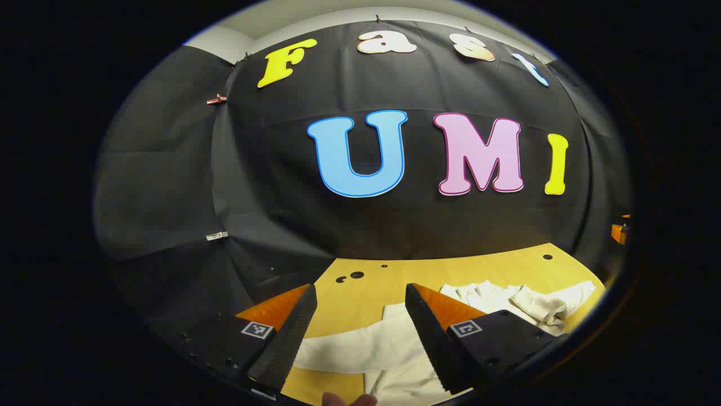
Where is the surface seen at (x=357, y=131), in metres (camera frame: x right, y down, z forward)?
(-0.008, -0.275, 0.530)

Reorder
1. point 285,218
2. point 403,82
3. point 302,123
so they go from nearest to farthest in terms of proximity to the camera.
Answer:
point 403,82
point 302,123
point 285,218

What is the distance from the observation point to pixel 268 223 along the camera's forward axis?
2.244ft

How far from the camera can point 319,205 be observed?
0.65 metres

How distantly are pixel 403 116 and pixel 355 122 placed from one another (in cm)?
15.4

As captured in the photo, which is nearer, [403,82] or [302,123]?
[403,82]

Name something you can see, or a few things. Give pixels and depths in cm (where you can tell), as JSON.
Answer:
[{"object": "light yellow wooden bench", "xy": [495, 264], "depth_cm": 49.6}, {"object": "black cloth wall", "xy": [169, 186]}, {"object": "cream-white fabric garment", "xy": [507, 301]}]

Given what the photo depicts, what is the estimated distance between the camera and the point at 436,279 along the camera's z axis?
515mm

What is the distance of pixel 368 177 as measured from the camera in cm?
56.9

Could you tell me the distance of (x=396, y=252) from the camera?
0.67m

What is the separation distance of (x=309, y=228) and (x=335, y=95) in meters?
0.57

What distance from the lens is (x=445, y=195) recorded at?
532 millimetres

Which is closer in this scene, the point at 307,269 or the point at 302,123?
the point at 302,123

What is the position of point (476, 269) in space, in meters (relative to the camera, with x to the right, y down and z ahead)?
(0.411, 0.249, 0.508)

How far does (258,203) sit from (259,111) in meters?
0.44

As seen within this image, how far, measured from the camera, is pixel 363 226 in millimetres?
652

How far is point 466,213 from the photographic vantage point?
53.4cm

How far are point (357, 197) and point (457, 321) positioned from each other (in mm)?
546
